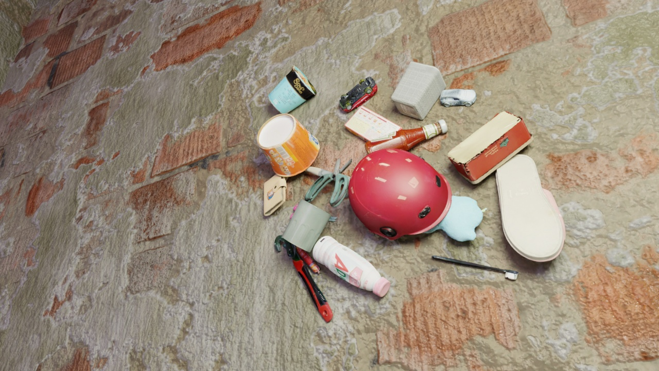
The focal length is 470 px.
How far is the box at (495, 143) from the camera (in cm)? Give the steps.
Endpoints: (458, 171), (524, 121)
Actual size ≈ 18.5 cm
Apparent size = √((524 - 458)² + (171 - 121)²) = 83 px
Depth = focal length · actual size / apparent size = 470 · 18.5 / 83 = 104.8 cm
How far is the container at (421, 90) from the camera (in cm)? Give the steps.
Endpoints: (432, 66), (405, 115)
Actual size ≈ 14.6 cm
Apparent size = √((432 - 405)² + (115 - 66)²) = 56 px
Depth = focal length · actual size / apparent size = 470 · 14.6 / 56 = 122.5 cm
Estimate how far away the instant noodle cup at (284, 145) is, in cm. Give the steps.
Endpoints: (263, 124), (308, 168)
Actual size ≈ 17.0 cm
Apparent size = √((308 - 263)² + (168 - 124)²) = 63 px
Depth = focal length · actual size / apparent size = 470 · 17.0 / 63 = 126.8 cm
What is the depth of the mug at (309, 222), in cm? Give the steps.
Endpoints: (316, 206), (295, 245)
Actual size ≈ 10.8 cm
Apparent size = √((316 - 295)² + (245 - 206)²) = 44 px
Depth = focal length · actual size / apparent size = 470 · 10.8 / 44 = 115.4 cm
